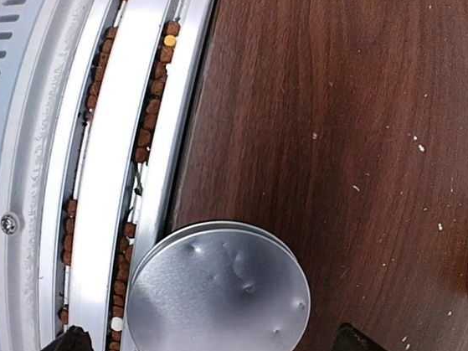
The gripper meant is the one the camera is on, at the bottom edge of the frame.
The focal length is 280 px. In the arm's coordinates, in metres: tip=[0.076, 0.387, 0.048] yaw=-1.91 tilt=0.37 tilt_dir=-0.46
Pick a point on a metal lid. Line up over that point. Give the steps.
Metal lid: pixel (219, 303)
Going straight down, the gripper lands at: (209, 319)
Offset right in the image ≈ 0.005 m
Offset up in the image ≈ 0.007 m
Image right, in the arm's axes = (cos(yaw), sin(yaw)) = (cos(-1.91), sin(-1.91)) = (-0.333, -0.943)
Image up, in the arm's axes = (-sin(yaw), cos(yaw)) = (0.943, -0.333)
Move = offset right · image right + offset up · image up = 0.005 · (-0.333, -0.943) + 0.007 · (0.943, -0.333) = (0.005, -0.007) m
Goal = tip + move = (0.076, 0.387) + (0.005, -0.007) = (0.081, 0.380) m
Distance to move = √(0.005² + (-0.007)²) = 0.009 m
Already lined up (within 0.02 m)? 0.009 < 0.02, so yes
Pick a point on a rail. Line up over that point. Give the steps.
Rail: pixel (94, 204)
Going straight down, the gripper lands at: (209, 319)
Offset right in the image ≈ -0.050 m
Offset up in the image ≈ 0.049 m
Image right, in the arm's axes = (cos(yaw), sin(yaw)) = (cos(-1.91), sin(-1.91)) = (-0.333, -0.943)
Image up, in the arm's axes = (-sin(yaw), cos(yaw)) = (0.943, -0.333)
Move = offset right · image right + offset up · image up = -0.050 · (-0.333, -0.943) + 0.049 · (0.943, -0.333) = (0.063, 0.031) m
Goal = tip + move = (0.076, 0.387) + (0.063, 0.031) = (0.139, 0.418) m
Distance to move = √(0.063² + 0.031²) = 0.070 m
Already lined up (within 0.02 m)? 0.070 ≥ 0.02, so no
